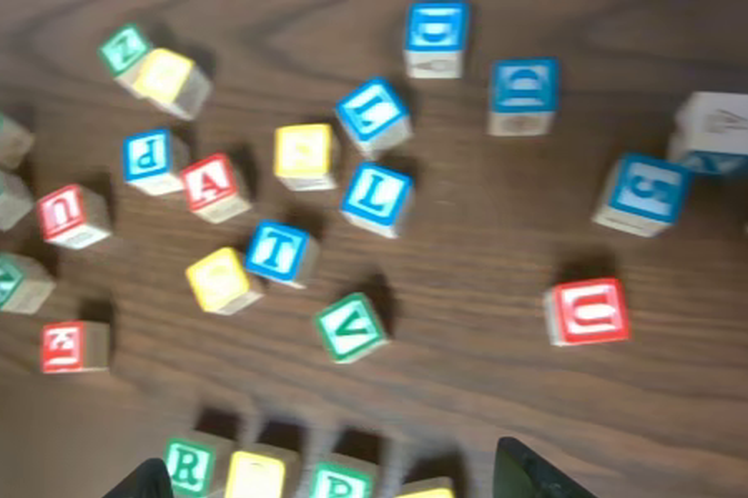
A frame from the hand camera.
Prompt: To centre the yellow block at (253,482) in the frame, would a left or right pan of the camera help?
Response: left

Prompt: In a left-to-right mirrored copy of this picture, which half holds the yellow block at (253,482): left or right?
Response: right

